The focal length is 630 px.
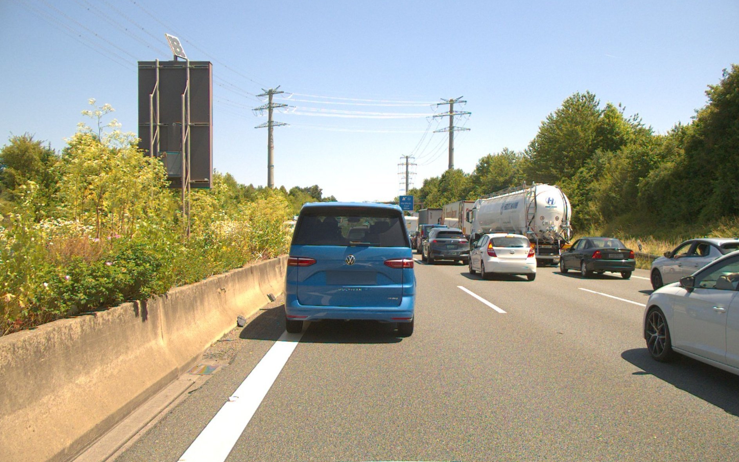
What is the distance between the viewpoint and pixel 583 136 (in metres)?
63.9

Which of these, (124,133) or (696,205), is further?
(696,205)

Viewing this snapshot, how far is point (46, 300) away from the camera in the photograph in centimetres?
445

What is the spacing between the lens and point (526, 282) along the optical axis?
19.6 metres

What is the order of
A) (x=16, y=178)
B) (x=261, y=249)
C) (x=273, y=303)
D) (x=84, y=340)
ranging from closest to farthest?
1. (x=84, y=340)
2. (x=273, y=303)
3. (x=261, y=249)
4. (x=16, y=178)

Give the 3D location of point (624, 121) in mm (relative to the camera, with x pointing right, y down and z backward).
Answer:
(25860, -10591, -63911)

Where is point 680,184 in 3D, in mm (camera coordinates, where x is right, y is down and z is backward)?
(19952, -2826, -40312)

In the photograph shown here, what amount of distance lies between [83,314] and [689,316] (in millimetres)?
6191

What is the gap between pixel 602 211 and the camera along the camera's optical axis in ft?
180

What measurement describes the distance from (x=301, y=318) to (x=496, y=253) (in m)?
12.9

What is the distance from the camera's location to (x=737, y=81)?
3656cm

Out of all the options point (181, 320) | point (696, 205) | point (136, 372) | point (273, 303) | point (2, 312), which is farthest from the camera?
point (696, 205)

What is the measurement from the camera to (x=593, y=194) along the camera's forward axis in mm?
57354

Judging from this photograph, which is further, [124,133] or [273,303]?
[273,303]

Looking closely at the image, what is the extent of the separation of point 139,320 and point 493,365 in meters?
3.81

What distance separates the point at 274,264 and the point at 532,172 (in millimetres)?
62081

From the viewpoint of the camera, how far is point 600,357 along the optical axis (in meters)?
7.70

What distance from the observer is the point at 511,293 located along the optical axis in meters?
15.8

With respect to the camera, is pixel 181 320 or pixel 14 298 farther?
pixel 181 320

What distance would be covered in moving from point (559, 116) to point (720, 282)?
66841 mm

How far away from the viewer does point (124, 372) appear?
5.58m

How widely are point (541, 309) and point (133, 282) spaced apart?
8875mm

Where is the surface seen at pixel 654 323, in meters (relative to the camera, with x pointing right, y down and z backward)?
(3.60, 1.11, -7.94)
